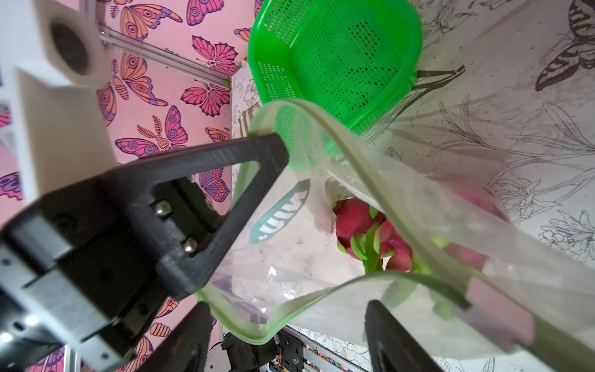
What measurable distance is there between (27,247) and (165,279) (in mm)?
50

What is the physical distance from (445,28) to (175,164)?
399mm

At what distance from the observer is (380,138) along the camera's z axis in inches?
15.28

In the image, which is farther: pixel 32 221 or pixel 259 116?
pixel 259 116

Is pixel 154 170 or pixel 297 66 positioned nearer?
pixel 154 170

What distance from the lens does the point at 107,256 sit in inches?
3.37

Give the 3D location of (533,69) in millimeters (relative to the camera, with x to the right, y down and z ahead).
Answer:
(262, -121, 264)

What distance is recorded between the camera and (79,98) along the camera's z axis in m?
0.103

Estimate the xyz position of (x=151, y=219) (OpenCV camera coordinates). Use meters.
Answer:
(-0.066, 0.014, 0.098)

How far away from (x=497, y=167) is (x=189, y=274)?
0.347 m

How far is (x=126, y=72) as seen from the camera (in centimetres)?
64.7

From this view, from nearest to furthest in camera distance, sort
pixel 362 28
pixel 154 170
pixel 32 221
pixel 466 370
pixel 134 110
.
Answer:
pixel 32 221 → pixel 154 170 → pixel 466 370 → pixel 362 28 → pixel 134 110

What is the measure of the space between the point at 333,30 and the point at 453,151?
32.5 cm

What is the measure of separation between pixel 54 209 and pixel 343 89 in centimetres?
44.7

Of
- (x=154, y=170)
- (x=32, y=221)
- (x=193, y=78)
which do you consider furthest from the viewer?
(x=193, y=78)

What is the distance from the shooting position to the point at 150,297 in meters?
0.102

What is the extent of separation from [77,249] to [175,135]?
0.754m

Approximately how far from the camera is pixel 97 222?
8.4 cm

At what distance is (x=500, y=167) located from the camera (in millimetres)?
280

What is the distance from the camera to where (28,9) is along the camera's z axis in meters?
0.079

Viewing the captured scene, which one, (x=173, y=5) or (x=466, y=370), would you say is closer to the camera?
(x=466, y=370)

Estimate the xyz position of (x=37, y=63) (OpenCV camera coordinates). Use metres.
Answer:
(-0.102, -0.045, 0.083)

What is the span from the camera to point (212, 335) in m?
0.745
